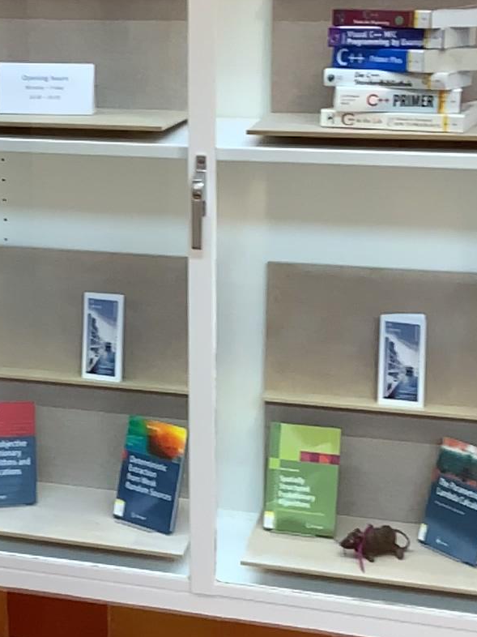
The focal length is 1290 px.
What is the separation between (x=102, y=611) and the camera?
2913 millimetres

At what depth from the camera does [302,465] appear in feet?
9.82

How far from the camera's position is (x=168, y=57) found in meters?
2.82

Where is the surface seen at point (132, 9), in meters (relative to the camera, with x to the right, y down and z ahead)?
(-0.23, -0.69, 2.84)

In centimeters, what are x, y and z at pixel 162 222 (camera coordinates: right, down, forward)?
(-18, -23, 301)

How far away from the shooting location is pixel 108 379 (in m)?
3.11

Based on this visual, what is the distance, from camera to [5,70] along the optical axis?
286cm

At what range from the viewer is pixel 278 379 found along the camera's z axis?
300 cm

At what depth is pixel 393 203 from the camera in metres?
2.91

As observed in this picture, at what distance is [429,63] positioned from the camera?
2538 mm

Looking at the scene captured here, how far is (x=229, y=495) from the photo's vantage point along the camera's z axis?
2.86 metres
